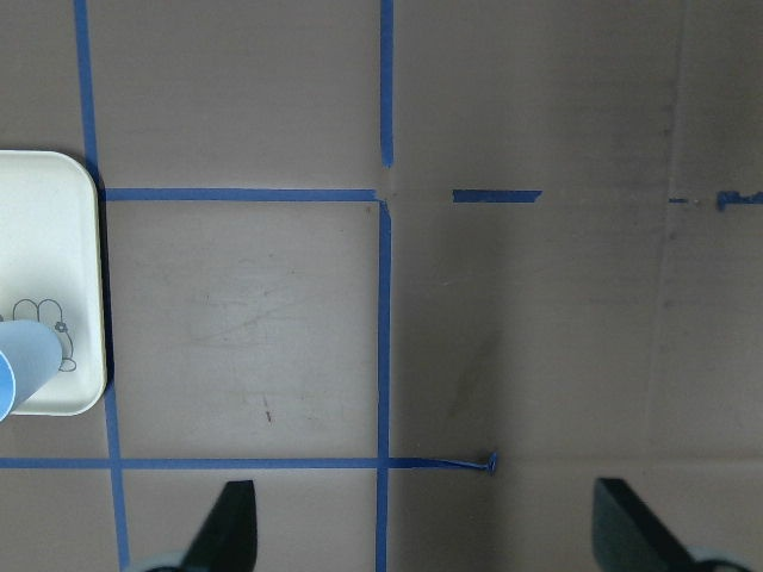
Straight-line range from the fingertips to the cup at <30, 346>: 40 cm.
